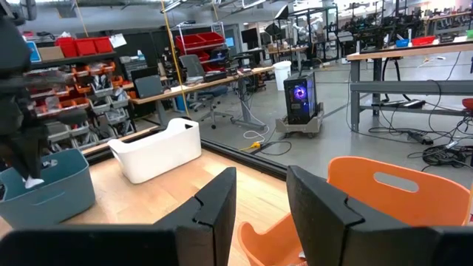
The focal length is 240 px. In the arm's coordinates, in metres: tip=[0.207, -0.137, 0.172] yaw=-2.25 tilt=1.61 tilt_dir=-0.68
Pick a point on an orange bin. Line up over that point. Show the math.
Orange bin: at (434, 206)
Spot straight below the gripper: below the picture
Offset right in the picture: about 0.176 m
Offset up in the picture: about 0.118 m
Picture right, in the arm's axes = (cos(yaw), sin(yaw)) = (cos(-2.25), sin(-2.25)) = (-0.628, -0.778)
Picture up, in the arm's axes = (-sin(yaw), cos(yaw)) = (0.778, -0.628)
Move = offset right * picture right + offset up * picture up = 0.176 * (-0.628, -0.778) + 0.118 * (0.778, -0.628) = (-0.019, -0.211) m
Target = tip + move = (0.207, -0.137) + (-0.019, -0.211) = (0.188, -0.348) m
Length of the move = sqrt((-0.019)^2 + (-0.211)^2) = 0.212 m
Lined up before moving (within 0.02 m)? 0.212 >= 0.02, so no
